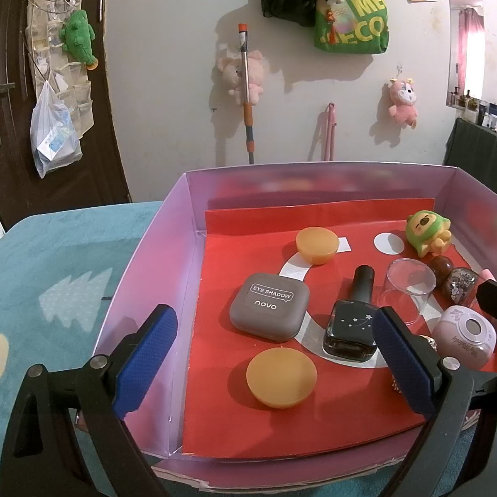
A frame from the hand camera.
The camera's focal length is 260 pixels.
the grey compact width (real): 47 mm
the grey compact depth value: 161 mm
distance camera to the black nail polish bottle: 136 mm
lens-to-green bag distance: 694 mm
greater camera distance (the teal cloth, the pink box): the teal cloth
